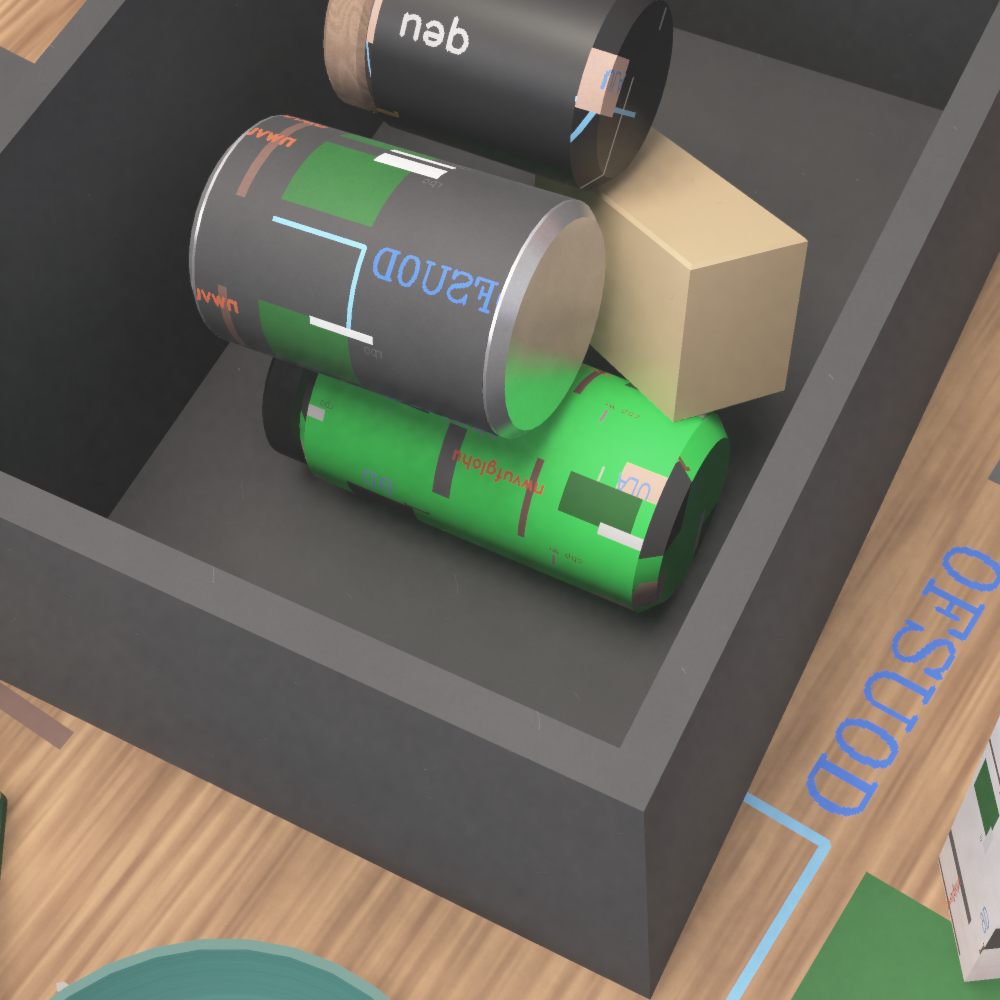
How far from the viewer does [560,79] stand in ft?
1.654

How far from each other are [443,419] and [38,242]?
13.7 cm

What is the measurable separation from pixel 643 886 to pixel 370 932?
14.5cm

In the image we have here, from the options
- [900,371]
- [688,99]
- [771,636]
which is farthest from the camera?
[688,99]

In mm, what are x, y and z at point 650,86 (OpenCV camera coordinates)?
(47, -130, 542)

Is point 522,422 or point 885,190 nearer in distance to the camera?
point 522,422

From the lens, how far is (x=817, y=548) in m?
0.486

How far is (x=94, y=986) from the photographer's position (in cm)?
50.1

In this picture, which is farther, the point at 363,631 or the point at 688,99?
the point at 688,99

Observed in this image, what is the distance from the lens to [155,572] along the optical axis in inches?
16.55

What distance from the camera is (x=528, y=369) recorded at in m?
0.504

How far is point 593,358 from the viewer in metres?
0.642

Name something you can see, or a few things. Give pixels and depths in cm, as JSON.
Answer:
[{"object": "block", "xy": [692, 283], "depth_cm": 51.5}, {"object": "can", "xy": [398, 272], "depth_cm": 49.2}]

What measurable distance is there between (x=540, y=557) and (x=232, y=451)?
5.51 inches

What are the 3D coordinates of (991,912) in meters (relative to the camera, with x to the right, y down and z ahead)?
(0.135, 0.114, 0.474)

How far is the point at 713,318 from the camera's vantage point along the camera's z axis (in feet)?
1.729

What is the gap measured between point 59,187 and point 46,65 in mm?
37

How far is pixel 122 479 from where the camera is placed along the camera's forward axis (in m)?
0.625
